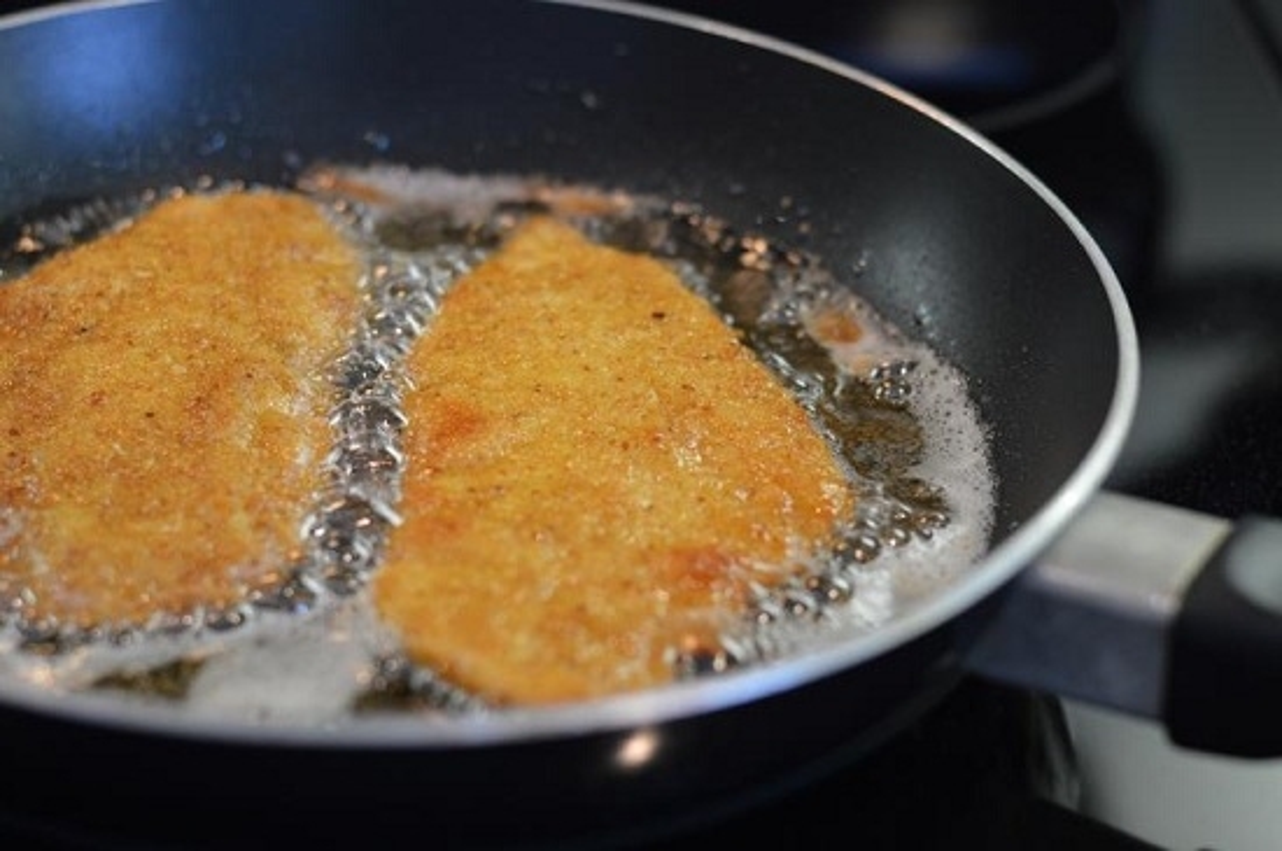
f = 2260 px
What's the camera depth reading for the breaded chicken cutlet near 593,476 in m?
Close to 0.440 m.
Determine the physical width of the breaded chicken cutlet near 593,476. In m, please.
Somewhere near 0.090 m.
